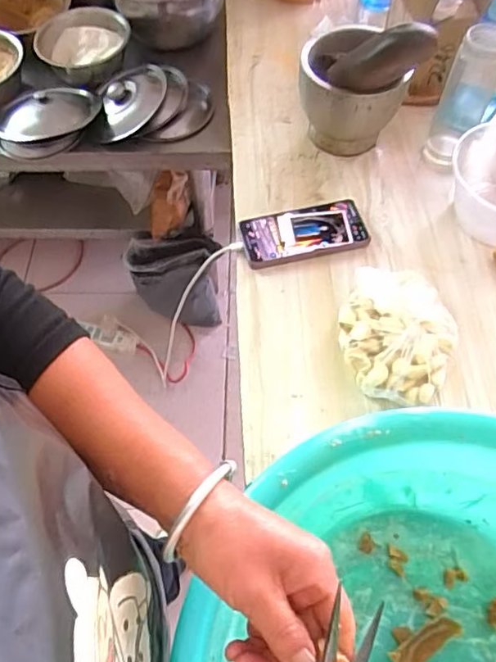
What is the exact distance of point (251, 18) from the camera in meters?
0.97

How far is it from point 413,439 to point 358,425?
0.05 m

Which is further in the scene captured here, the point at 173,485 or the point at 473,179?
the point at 473,179

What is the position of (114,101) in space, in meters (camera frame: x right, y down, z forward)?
(-0.263, -0.453, 1.089)

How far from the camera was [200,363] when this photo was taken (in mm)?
1496

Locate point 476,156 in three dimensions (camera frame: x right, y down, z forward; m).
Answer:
(0.321, -0.247, 0.805)

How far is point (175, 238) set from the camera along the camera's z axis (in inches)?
50.32

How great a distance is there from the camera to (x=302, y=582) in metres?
0.32

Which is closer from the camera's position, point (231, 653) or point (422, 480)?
point (231, 653)

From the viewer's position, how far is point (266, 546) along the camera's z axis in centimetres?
32.1

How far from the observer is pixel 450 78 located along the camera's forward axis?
73.9cm

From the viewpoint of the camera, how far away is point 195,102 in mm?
1081

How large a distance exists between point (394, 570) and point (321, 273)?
0.34 meters

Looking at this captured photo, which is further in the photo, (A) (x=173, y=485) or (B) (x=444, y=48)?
(B) (x=444, y=48)

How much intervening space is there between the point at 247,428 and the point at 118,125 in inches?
30.50

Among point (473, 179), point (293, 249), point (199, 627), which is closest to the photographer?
point (199, 627)

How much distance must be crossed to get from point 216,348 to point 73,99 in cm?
69.9

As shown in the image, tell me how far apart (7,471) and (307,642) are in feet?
0.64

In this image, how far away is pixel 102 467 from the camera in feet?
1.14

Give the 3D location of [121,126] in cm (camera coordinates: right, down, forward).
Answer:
(-25.7, -41.3, 111.9)

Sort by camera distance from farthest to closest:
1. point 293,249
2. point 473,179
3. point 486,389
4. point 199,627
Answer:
point 473,179, point 293,249, point 486,389, point 199,627

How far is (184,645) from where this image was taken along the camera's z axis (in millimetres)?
403

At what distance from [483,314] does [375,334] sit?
0.16 meters
